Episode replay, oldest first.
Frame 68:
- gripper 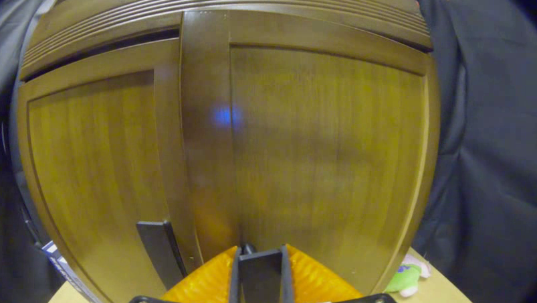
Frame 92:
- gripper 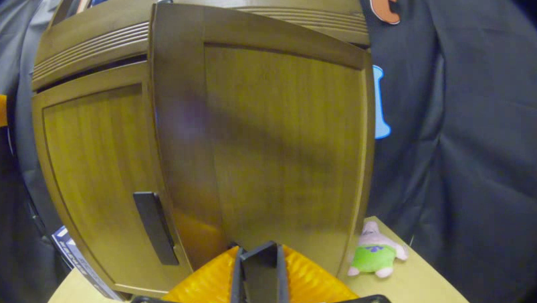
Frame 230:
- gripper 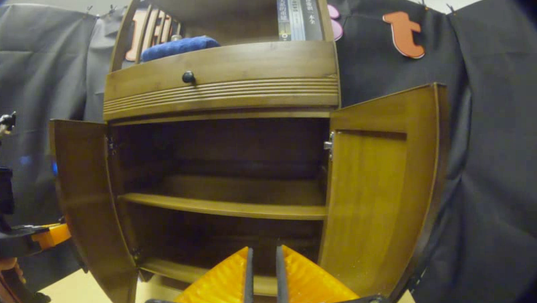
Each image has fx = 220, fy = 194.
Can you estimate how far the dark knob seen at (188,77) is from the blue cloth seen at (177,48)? 0.126 m.
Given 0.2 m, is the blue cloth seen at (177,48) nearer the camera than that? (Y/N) N.
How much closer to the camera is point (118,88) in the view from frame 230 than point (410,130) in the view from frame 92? 0.346 m.
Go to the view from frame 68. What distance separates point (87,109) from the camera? 0.148 m.
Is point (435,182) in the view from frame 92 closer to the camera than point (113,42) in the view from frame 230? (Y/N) N.
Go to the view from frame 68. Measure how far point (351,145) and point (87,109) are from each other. 0.252 m.
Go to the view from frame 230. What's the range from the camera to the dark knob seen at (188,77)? 0.367 m.
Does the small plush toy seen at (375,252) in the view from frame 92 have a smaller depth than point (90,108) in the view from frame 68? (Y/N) N.
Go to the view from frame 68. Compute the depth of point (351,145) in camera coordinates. 0.180 m.
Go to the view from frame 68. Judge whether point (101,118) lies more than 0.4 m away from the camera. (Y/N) N.
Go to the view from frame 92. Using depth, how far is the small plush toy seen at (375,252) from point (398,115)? 0.578 m.
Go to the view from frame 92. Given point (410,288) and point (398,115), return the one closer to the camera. Point (410,288).
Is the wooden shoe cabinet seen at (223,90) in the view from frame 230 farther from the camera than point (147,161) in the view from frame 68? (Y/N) Y.
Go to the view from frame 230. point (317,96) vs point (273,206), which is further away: Point (273,206).
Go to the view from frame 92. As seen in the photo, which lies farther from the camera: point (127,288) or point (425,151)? Point (425,151).
